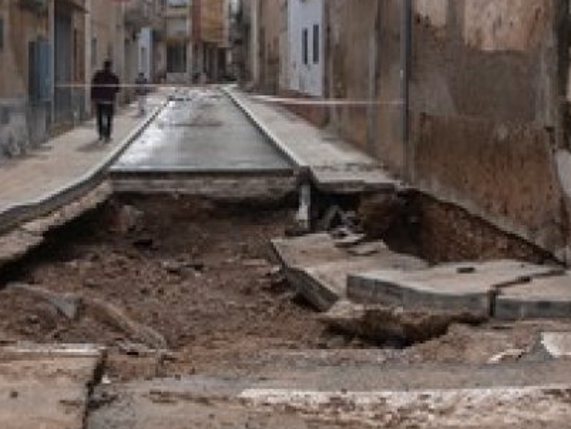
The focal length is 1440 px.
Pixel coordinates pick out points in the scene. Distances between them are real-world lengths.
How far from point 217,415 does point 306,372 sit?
1242 mm

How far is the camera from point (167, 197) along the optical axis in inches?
685

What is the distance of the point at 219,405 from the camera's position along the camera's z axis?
6.48 m

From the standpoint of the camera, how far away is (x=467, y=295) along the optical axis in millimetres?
9265

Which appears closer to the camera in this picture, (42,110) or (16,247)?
(16,247)

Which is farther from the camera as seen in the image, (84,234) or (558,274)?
(84,234)

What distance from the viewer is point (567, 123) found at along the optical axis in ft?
33.5

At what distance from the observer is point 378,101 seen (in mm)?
20757

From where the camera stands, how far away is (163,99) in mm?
55585

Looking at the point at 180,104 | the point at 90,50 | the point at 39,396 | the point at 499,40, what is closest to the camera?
the point at 39,396

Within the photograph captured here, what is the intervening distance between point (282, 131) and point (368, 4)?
694 cm

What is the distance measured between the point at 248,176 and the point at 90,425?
11.9 meters

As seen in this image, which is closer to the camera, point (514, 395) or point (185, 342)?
point (514, 395)

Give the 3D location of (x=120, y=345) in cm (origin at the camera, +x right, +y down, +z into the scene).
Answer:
(-112, 89, 967)

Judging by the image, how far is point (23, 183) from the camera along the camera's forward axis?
17.7m

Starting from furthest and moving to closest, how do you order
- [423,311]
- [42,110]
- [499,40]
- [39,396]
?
[42,110], [499,40], [423,311], [39,396]

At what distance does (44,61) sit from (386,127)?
1010 centimetres

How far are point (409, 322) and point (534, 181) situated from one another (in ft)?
7.64

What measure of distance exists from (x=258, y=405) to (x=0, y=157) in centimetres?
1680

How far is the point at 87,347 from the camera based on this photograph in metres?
7.85

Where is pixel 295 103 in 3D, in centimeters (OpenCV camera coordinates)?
(23, -277, 3621)

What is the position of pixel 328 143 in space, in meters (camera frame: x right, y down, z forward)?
(0.72, -1.22, 24.88)

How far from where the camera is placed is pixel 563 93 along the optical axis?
1029cm
